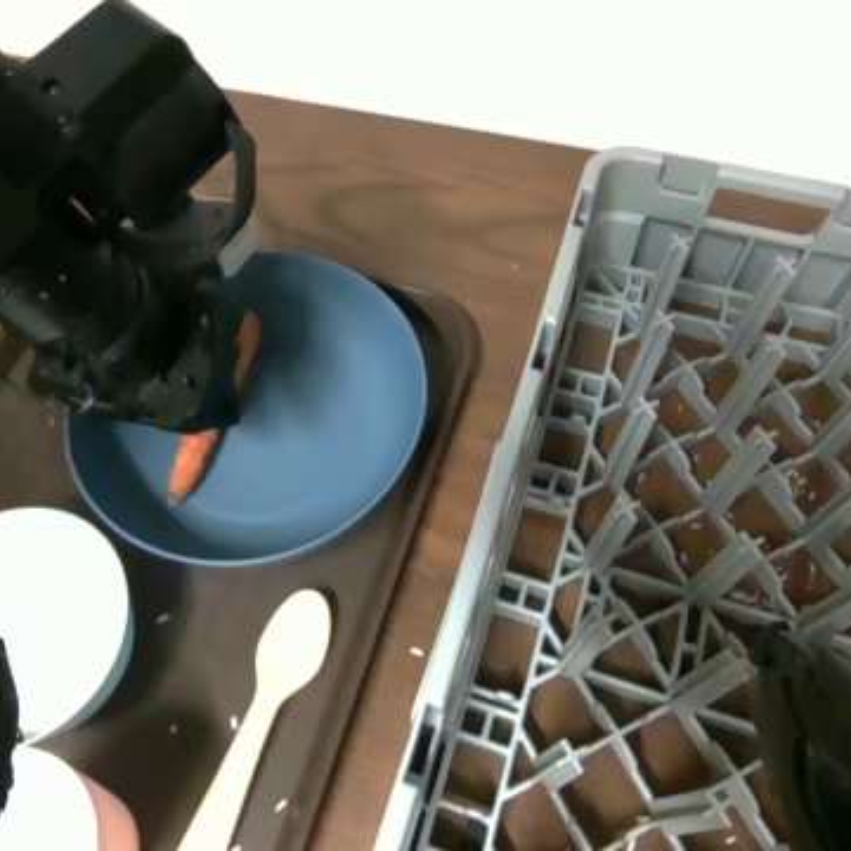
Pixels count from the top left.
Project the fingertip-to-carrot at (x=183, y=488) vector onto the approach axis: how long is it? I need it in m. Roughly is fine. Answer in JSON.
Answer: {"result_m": 0.31}
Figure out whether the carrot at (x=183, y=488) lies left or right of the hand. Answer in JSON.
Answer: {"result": "left"}
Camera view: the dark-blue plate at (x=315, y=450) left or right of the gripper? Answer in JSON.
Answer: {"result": "left"}
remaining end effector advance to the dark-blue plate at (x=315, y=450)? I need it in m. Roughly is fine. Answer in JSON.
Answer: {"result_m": 0.34}
